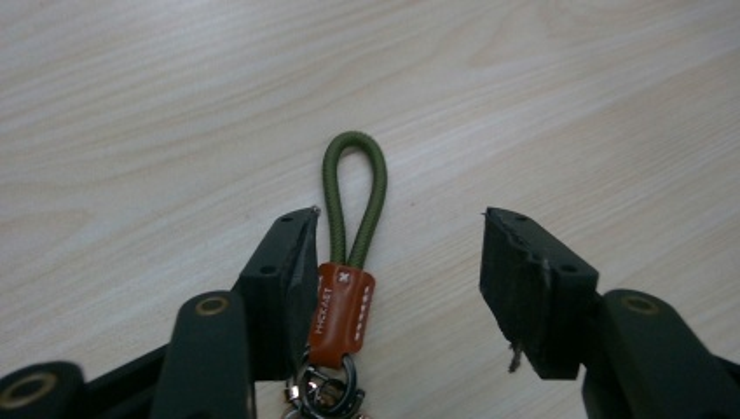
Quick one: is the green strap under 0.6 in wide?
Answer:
no
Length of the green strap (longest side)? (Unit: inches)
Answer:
2.5 in
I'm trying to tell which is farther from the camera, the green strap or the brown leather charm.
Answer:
the green strap
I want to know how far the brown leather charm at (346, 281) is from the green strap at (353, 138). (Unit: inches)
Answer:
2.7 in
